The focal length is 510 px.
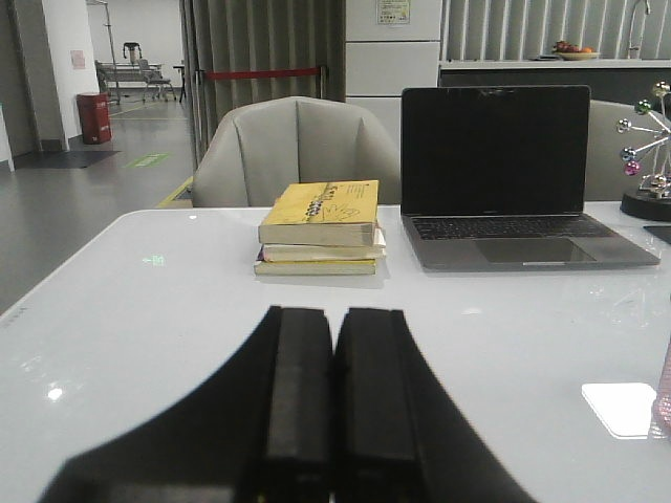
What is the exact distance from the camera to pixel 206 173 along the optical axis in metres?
1.069

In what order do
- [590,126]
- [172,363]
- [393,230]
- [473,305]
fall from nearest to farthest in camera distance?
[172,363] < [473,305] < [393,230] < [590,126]

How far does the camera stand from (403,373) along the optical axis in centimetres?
9.1

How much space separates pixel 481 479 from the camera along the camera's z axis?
2.64 inches

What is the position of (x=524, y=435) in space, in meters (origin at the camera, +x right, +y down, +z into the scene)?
(0.138, 0.152, 0.379)

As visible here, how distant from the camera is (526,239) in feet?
2.395

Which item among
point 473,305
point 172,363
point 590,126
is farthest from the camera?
point 590,126

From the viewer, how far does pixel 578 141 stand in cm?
82.8

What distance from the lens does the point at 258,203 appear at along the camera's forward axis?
1.166 m

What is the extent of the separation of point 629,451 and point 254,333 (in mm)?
365

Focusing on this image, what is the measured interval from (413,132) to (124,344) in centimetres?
52.5

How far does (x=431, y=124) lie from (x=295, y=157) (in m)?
0.462

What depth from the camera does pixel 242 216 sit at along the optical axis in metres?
0.876

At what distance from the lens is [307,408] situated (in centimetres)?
8.2

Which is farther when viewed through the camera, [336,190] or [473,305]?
[336,190]

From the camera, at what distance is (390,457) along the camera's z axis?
0.070 metres

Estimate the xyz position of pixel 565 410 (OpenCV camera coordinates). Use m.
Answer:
(0.179, 0.142, 0.405)

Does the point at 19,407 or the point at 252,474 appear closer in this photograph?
the point at 252,474

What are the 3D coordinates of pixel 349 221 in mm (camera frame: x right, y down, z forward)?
(16, -8, 633)

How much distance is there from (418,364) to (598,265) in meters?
0.643

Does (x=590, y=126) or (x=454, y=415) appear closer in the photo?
(x=454, y=415)

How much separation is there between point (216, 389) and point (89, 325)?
1.704 feet

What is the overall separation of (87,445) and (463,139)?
25.92 inches
